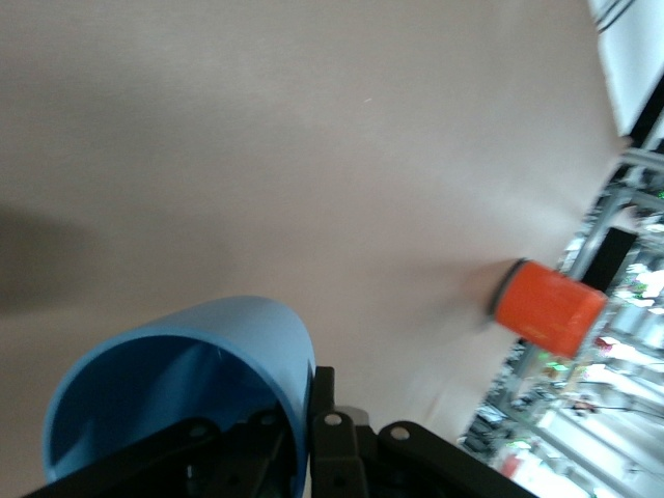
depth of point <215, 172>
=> about 29.5cm
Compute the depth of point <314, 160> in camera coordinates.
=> about 36.1cm
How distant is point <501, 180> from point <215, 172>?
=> about 55.2cm
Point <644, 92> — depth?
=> about 118.1cm
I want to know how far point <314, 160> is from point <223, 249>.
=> about 11.3cm
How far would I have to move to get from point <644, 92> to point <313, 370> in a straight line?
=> about 146.6cm
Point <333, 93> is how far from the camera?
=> about 34.2cm
